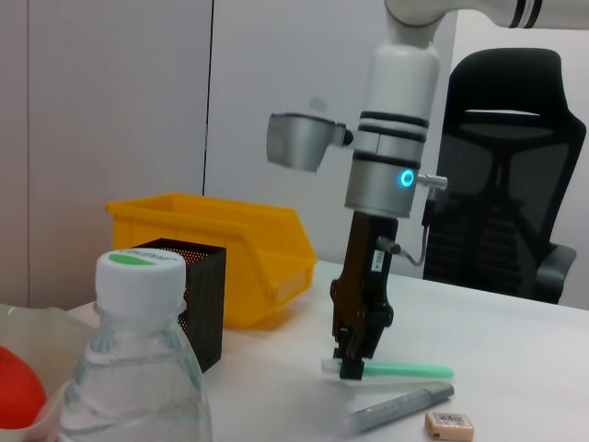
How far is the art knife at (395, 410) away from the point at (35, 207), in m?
Roughly 0.442 m in a straight line.
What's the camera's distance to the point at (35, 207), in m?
Roughly 0.630 m.
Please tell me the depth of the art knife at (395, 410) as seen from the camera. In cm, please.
It's about 44.7 cm away.
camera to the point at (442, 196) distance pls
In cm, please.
Estimated at 183.7 cm.
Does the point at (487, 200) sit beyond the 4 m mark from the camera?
No.
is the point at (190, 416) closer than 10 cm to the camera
No.
